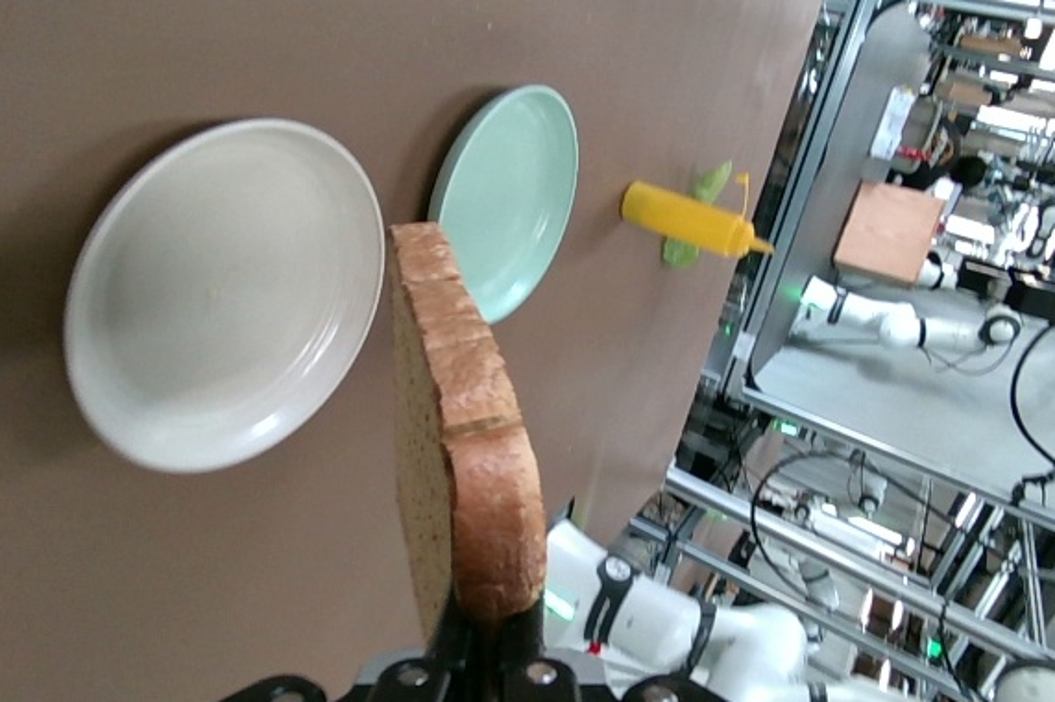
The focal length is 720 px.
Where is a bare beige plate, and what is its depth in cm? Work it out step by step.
Position in the image: (218, 292)
Edge pixels: (118, 452), (328, 137)
Span in pixels = √((328 − 118)² + (452 − 137)²) = 379 px
Physical span ≈ 19.6 cm
Distance = focal length × physical span ÷ span in pixels = 720 × 19.6 ÷ 379 = 37.2 cm
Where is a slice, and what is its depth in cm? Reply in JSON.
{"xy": [470, 451], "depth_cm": 13.7}
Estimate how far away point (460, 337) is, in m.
0.17
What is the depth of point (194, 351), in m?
0.39
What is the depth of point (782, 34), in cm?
116.6
